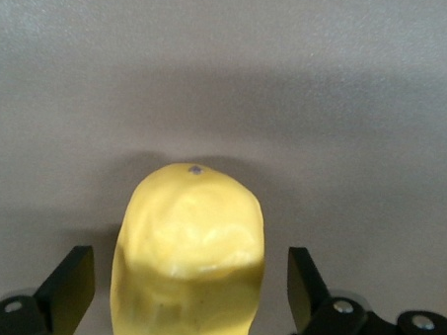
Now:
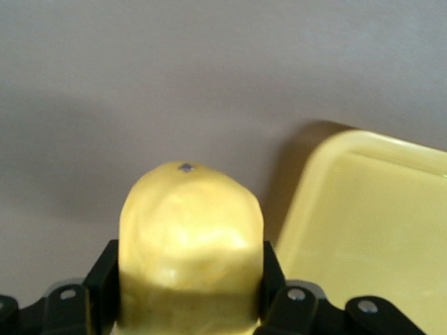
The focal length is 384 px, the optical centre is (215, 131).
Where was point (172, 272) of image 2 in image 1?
moved
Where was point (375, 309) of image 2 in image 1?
on the gripper
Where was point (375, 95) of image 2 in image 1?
out of view
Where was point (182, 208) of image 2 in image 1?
moved
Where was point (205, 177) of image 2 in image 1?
moved
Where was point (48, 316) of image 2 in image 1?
on the gripper
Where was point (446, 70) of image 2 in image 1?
out of view
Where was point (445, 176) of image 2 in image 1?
out of view
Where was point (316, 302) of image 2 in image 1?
on the gripper
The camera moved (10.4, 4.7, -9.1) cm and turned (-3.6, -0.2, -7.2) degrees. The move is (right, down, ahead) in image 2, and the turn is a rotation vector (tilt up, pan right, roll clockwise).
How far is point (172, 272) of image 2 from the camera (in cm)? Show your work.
Same point in image 1: it moved, so can't triangulate
Estimated depth ≈ 11.6 cm
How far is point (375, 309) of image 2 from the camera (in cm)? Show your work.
Same point in image 1: it moves with the camera, so can't triangulate
Estimated depth ≈ 10.5 cm
